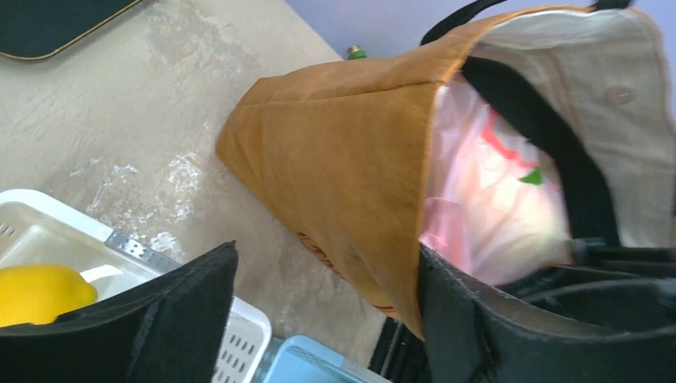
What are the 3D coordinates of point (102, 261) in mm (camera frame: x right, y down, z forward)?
(-208, 58, 293)

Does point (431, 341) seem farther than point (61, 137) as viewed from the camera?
No

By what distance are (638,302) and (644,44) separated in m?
0.118

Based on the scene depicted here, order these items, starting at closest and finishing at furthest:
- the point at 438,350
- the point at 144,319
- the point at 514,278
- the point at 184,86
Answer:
1. the point at 144,319
2. the point at 438,350
3. the point at 514,278
4. the point at 184,86

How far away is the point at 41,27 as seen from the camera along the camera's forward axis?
0.300 m

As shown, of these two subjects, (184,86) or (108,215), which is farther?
(184,86)

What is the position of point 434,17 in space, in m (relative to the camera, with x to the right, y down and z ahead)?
(0.119, -0.231, 0.446)

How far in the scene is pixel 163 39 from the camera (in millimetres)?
363

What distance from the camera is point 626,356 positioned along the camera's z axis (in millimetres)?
42

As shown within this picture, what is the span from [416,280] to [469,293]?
37mm

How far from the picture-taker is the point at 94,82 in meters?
0.320

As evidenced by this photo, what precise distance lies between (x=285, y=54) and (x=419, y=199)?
396 millimetres

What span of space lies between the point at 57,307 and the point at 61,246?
0.073 meters

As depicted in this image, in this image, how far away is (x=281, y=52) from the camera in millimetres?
444

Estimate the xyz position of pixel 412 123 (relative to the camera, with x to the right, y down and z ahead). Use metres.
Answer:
(0.023, -0.024, 0.113)

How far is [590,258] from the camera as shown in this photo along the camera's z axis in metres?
0.185

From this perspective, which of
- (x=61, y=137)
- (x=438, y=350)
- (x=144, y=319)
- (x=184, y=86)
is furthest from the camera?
(x=184, y=86)

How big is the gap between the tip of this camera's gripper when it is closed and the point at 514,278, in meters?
0.117

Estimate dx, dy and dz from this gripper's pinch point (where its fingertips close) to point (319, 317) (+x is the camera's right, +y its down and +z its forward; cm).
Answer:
(-2.1, 12.1, 25.6)

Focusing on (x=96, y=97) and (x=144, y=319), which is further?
(x=96, y=97)

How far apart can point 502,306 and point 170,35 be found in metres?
0.415

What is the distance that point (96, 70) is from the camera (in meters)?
0.323

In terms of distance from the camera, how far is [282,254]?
0.393 m

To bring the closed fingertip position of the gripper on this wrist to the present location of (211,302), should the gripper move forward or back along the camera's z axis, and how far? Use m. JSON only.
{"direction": "back", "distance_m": 0.033}

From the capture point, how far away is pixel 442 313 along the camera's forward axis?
4.10 inches

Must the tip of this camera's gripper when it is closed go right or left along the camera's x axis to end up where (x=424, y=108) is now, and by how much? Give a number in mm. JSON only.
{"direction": "right", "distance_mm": 34}

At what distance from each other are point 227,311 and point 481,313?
95mm
